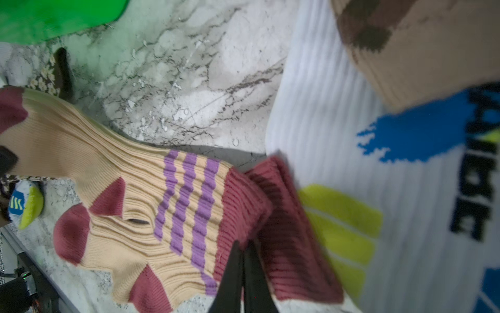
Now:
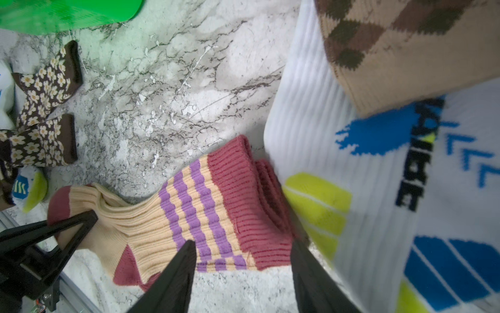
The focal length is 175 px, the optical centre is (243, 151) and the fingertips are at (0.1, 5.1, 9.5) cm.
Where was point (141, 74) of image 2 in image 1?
[129, 78]
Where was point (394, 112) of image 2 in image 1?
[436, 103]
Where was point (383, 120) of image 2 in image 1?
[421, 113]
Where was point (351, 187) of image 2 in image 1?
[382, 204]
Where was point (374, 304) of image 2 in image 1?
out of view
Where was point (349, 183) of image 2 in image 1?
[379, 199]
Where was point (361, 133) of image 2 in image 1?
[392, 133]
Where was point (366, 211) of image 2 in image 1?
[405, 238]
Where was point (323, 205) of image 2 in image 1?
[343, 227]
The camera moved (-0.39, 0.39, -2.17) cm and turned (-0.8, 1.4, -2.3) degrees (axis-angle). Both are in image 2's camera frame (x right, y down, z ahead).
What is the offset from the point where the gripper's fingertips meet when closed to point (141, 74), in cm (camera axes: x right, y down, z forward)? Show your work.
In image 1: (129, 78)
Lens distortion: small
Corrected for the turn = (129, 78) rotated by (0.8, -1.4, 2.3) degrees = (125, 69)
Shift in x = 125 − 141 = -16 px
Pixels from centre = 125 − 243 = -118 px
Depth = (focal length × move right − pixels from centre × move ahead) ÷ shift = (175 × (-0.39) − (-118) × (-2.17)) ÷ (-16) = (-68.25 − 256.06) ÷ (-16) = -324.31 ÷ (-16) = 20.3 cm
Right of the camera ≈ -11.9 cm
Down from the camera ≈ -8.3 cm
From the fingertips = (right, down, depth) − fingertips = (-11.9, -8.3, 20.3) − (0.1, 5.1, 9.5) = (-12.0, -13.4, 10.8) cm
Between the fingers? no
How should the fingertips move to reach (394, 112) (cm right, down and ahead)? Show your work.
In image 1: (436, 103)
Lens distortion: small
Corrected for the turn = (436, 103) rotated by (0.8, -1.4, 2.3) degrees = (429, 109)
Shift in x = 429 − 394 = 35 px
Pixels from centre = 429 − 243 = 186 px
Depth = (focal length × move right − pixels from centre × move ahead) ÷ shift = (175 × (-0.39) − 186 × (-2.17)) ÷ 35 = (-68.25 − (-403.62)) ÷ 35 = 335.37 ÷ 35 = 9.6 cm
Right of the camera = (x − centre x) × depth ÷ focal length = (394 − 243) × 9.6 ÷ 175 = 8.3 cm
Down from the camera = (y − centre y) × depth ÷ focal length = (112 − 151) × 9.6 ÷ 175 = -2.1 cm
From the fingertips = (right, down, depth) − fingertips = (8.3, -2.1, 9.6) − (0.1, 5.1, 9.5) = (8.2, -7.2, 0.1) cm
Between the fingers? no
